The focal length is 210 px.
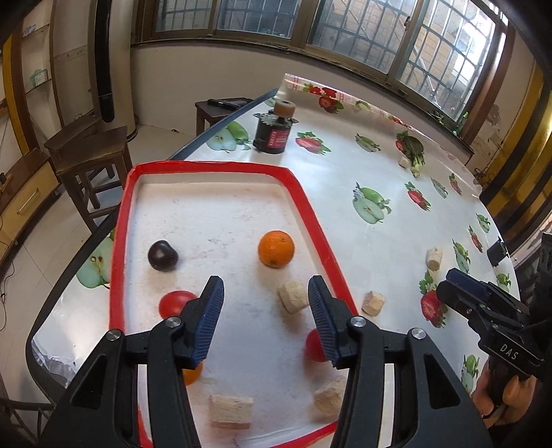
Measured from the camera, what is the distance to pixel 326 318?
83 millimetres

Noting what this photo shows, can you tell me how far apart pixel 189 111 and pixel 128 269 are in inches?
67.92

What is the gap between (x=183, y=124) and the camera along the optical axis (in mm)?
1612

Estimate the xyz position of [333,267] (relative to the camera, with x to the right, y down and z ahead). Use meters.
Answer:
(0.070, 0.042, 0.208)

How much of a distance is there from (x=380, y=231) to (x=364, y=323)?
0.856 feet

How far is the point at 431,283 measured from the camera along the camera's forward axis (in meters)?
0.250

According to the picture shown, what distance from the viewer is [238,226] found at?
0.771 ft

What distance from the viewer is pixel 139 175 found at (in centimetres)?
21.7

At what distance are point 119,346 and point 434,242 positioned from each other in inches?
17.84

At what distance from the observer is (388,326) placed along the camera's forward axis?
20.0 centimetres

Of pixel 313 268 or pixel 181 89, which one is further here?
pixel 181 89

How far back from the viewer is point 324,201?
306 mm

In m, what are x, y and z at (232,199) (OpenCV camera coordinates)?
(-0.040, -0.033, 0.257)

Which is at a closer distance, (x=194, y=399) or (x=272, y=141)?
(x=194, y=399)

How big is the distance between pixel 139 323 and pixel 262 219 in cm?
17.5

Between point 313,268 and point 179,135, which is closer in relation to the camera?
point 313,268

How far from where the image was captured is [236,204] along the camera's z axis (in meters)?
0.254
